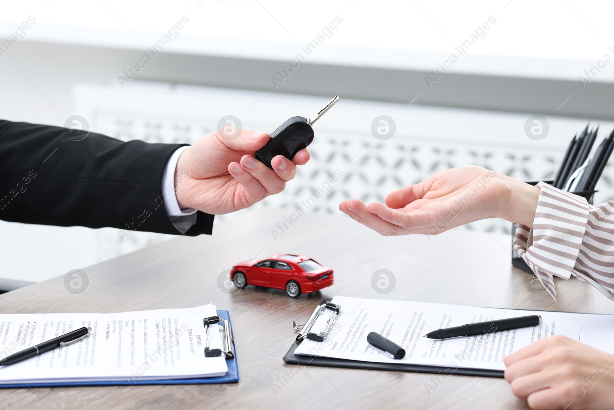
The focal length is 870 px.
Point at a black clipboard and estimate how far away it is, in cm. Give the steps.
Pixel: (381, 365)
Edges: (285, 354), (503, 376)
Apparent span = sqrt((503 - 285)^2 + (376 - 354)^2) = 219 px
Actual span ≈ 20.8 cm
Distance from the camera = focal length * actual span / apparent span = 870 * 20.8 / 219 = 82.6 cm
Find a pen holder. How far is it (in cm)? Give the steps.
Pixel: (515, 254)
Edges: (511, 263), (580, 190)
Apparent span = sqrt((580 - 511)^2 + (263 - 190)^2) = 100 px
Actual span ≈ 12.7 cm
Distance from the camera = focal length * actual span / apparent span = 870 * 12.7 / 100 = 110.5 cm
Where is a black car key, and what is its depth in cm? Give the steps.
Pixel: (291, 136)
Edges: (260, 161), (338, 99)
Apparent span = sqrt((338 - 260)^2 + (161 - 99)^2) = 100 px
Actual span ≈ 11.0 cm
Distance from the camera = focal length * actual span / apparent span = 870 * 11.0 / 100 = 95.7 cm
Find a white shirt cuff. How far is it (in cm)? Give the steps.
Pixel: (172, 187)
Edges: (173, 152), (174, 216)
Apparent span = sqrt((174 - 173)^2 + (216 - 152)^2) = 64 px
Actual span ≈ 7.9 cm
Distance from the camera = focal length * actual span / apparent span = 870 * 7.9 / 64 = 107.4 cm
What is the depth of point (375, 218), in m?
0.937
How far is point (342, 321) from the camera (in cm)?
92.5
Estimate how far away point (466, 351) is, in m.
0.857
